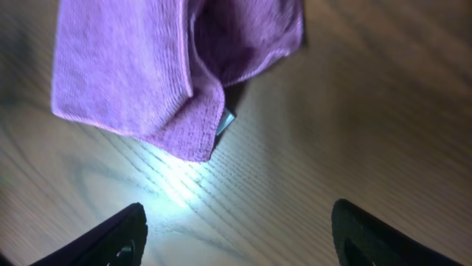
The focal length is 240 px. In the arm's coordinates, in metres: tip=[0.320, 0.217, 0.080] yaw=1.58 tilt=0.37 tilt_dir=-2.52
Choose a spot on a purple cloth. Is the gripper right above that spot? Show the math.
Purple cloth: at (166, 43)
Going straight down, the gripper lands at: (260, 163)
Gap right in the picture ≈ -0.055 m
Gap up in the picture ≈ 0.082 m
Picture right, in the arm's axes = (cos(yaw), sin(yaw)) = (cos(1.58), sin(1.58)) = (-0.009, 1.000)
Picture up, in the arm's axes = (-sin(yaw), cos(yaw)) = (-1.000, -0.009)
Move = gap right × picture right + gap up × picture up = -0.055 × (-0.009, 1.000) + 0.082 × (-1.000, -0.009) = (-0.082, -0.056) m
New position = tip + move = (0.320, 0.217) + (-0.082, -0.056) = (0.238, 0.161) m
Distance to move = √((-0.082)² + (-0.056)²) = 0.099 m
Lined up (within 0.02 m)? 0.099 ≥ 0.02, so no
